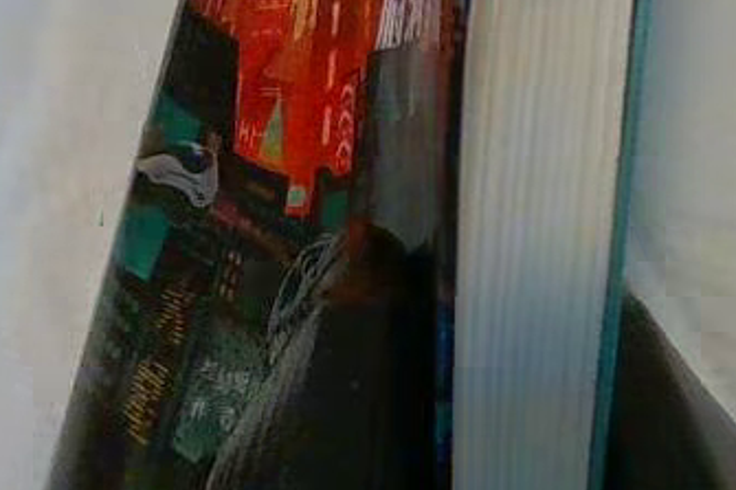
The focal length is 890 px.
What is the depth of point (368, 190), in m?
0.111
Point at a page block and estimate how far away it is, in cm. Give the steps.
Location: (537, 214)
Edges: (460, 182), (613, 193)
Size in the image = √((613 - 460)² + (193 - 182)²) = 153 px
True size ≈ 1.1 cm
Distance = focal length × true size / size in the image = 890 × 1.1 / 153 = 6.4 cm
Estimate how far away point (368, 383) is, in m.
0.065
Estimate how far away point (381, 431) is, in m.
0.060
